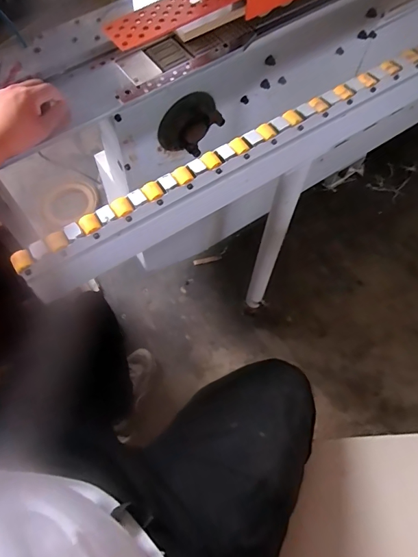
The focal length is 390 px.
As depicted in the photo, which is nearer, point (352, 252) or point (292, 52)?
point (292, 52)

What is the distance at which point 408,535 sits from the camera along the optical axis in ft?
2.108

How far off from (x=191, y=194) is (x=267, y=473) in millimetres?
383

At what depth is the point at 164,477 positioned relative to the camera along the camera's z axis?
0.526m

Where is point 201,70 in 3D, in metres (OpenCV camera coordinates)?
(-0.015, -0.363, 0.631)

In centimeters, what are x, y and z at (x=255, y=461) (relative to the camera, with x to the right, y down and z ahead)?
(5.4, 23.3, 55.1)

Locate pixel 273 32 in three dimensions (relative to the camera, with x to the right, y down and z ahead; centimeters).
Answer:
(11.4, -45.5, 68.0)

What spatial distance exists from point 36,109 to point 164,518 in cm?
56.5

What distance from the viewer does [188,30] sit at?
620 mm

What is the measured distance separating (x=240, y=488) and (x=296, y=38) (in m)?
0.766

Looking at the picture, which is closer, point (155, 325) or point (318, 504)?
point (318, 504)

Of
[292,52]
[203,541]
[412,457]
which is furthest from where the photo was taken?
[292,52]

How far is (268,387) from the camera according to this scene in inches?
24.62

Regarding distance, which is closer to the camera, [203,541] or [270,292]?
[203,541]

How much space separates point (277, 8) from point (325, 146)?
0.846 feet

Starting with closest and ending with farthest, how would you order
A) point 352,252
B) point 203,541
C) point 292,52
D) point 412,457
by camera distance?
point 203,541
point 412,457
point 292,52
point 352,252

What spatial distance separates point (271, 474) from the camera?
54.7 cm

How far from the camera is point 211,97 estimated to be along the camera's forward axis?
70.4cm

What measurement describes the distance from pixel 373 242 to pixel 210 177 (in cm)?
114.4

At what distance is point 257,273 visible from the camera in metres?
1.074

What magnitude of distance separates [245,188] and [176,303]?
0.823m

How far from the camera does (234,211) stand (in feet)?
4.121

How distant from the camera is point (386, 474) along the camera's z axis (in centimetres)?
67.2
